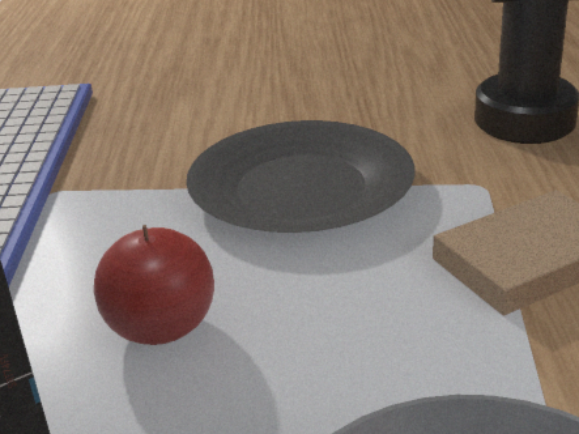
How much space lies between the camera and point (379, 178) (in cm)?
67.5

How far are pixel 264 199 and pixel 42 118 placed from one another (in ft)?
0.866

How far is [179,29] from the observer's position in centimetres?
104.5

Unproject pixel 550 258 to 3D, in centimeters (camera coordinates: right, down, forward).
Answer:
(17.3, 2.7, 54.8)

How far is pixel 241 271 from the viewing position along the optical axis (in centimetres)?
59.3

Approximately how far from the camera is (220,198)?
0.660m

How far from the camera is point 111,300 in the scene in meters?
0.496

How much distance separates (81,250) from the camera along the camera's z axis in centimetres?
62.8

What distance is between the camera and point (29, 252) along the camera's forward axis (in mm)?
630

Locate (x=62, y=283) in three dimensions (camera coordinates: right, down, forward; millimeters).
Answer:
(-162, 47, 594)

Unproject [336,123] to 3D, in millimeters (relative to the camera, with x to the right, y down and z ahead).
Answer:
(42, -84, 745)

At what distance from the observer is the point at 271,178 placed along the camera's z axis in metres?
0.696

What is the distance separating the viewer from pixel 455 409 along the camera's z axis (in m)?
0.401
